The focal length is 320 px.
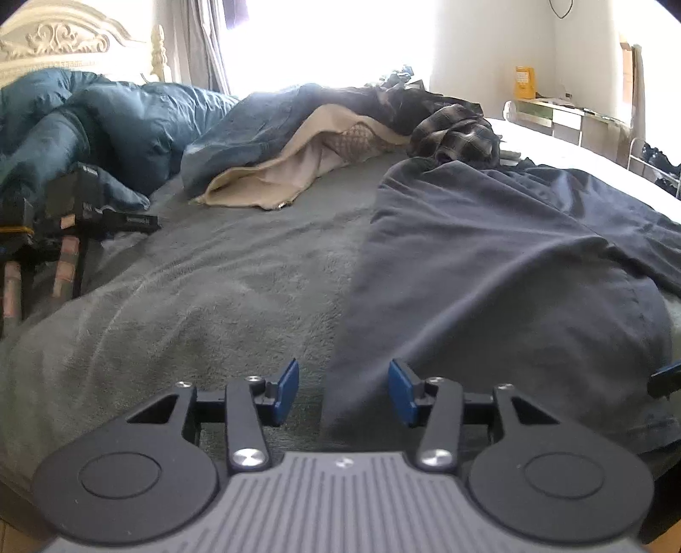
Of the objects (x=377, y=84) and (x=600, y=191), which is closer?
(x=600, y=191)

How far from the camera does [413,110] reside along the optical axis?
59.8cm

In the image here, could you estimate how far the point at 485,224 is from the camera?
0.319 m

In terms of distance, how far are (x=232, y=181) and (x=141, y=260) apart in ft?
0.715

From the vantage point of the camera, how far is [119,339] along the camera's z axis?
0.682 feet

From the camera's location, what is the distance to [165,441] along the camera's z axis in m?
0.060

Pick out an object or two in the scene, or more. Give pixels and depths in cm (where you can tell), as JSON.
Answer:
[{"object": "dark navy garment", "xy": [489, 264], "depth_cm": 25.8}, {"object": "plaid shirt", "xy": [455, 132], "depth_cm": 49.7}, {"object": "carved headboard", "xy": [64, 38]}, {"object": "beige-lined garment", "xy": [277, 174], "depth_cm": 50.2}, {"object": "desk", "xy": [566, 114], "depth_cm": 142.2}, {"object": "teal puffy jacket", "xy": [106, 119], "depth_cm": 45.1}]

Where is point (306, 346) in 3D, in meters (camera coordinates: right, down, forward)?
(-0.023, 0.035, 0.205)

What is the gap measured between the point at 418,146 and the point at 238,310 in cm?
48.6

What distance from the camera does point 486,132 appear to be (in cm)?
48.9

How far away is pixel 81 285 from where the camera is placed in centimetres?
30.0

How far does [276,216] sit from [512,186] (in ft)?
1.075

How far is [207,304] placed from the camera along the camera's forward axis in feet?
0.781

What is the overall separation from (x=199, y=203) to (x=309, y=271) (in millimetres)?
317

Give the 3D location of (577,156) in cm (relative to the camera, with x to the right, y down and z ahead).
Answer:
(74.7, -43.4, 73.5)

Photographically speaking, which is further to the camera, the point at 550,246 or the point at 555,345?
the point at 550,246

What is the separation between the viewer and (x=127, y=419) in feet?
0.220

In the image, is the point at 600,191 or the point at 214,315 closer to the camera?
the point at 214,315
